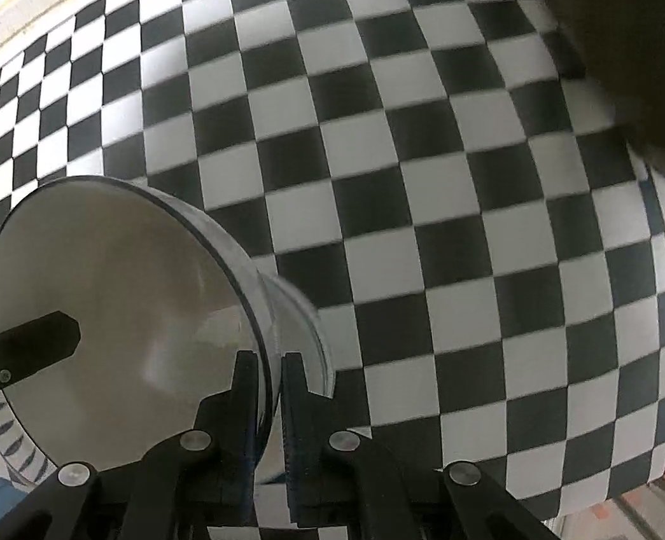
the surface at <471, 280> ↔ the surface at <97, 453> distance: 0.215 m.
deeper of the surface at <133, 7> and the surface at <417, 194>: The surface at <133, 7>.
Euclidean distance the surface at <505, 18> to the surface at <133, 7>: 0.313 m.
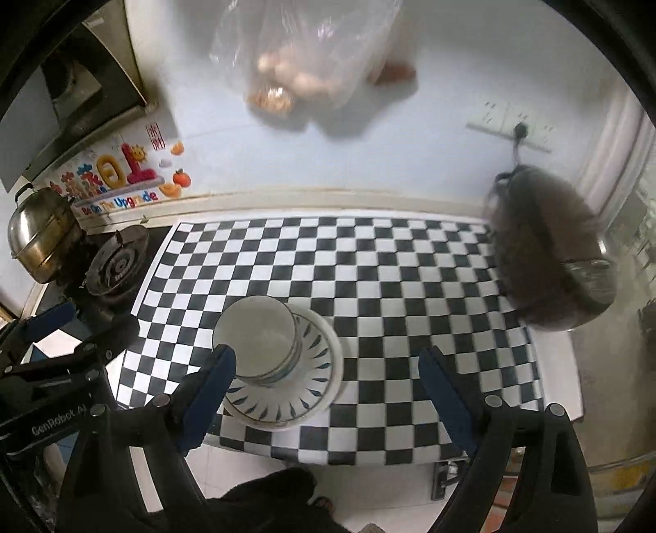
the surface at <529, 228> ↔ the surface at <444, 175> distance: 0.262 m.
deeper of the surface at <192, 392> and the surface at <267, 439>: The surface at <267, 439>.
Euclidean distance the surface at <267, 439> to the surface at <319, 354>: 0.157 m.
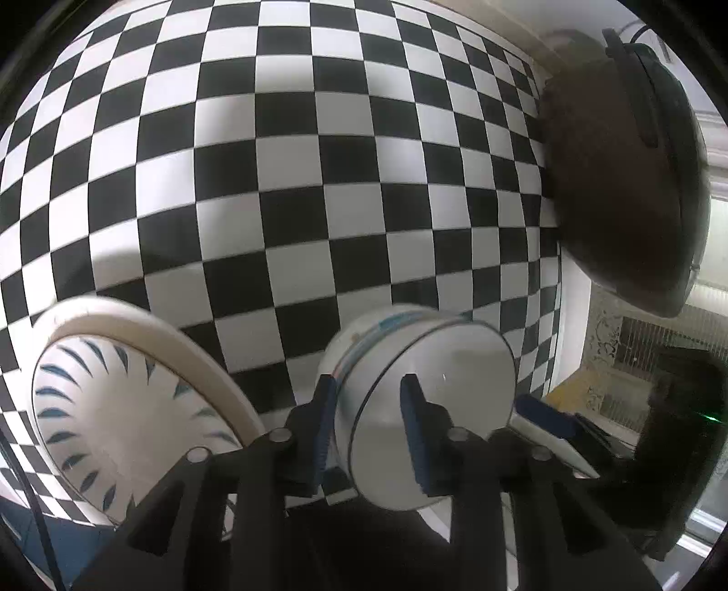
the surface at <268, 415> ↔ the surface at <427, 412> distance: 0.138 m.
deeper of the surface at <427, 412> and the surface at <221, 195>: The surface at <221, 195>.
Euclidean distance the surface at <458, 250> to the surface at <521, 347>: 0.159 m.
